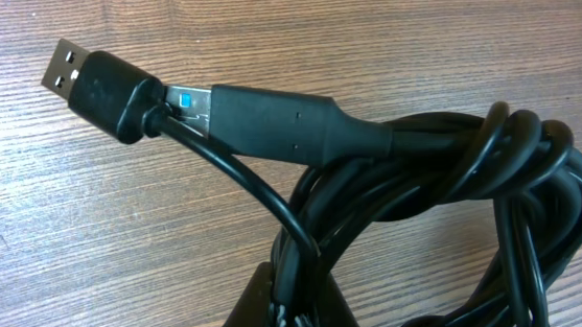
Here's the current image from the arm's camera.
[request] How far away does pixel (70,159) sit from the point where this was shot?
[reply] Roughly 7.4 in
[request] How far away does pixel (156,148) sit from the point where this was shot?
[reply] Roughly 7.9 in
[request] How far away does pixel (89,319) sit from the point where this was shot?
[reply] Roughly 7.5 in
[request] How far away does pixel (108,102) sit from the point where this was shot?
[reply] Roughly 2.7 in
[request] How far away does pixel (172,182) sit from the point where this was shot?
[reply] Roughly 7.9 in
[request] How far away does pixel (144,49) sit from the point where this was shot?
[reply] Roughly 7.9 in
